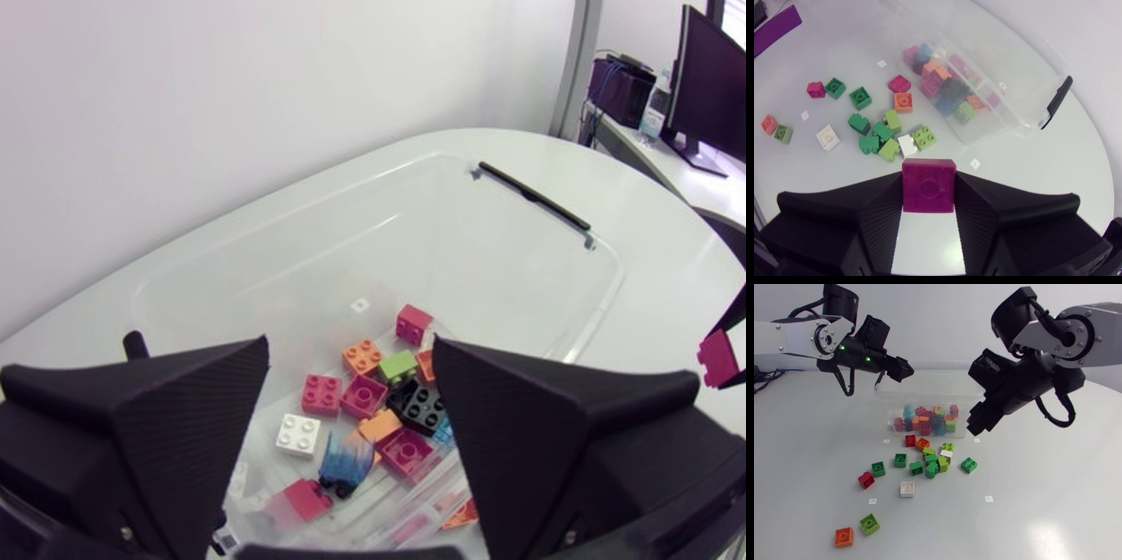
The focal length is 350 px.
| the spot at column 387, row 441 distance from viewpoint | 26.9cm. |
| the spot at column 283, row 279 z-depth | 24.1cm. |
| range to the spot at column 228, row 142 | 45.2cm. |
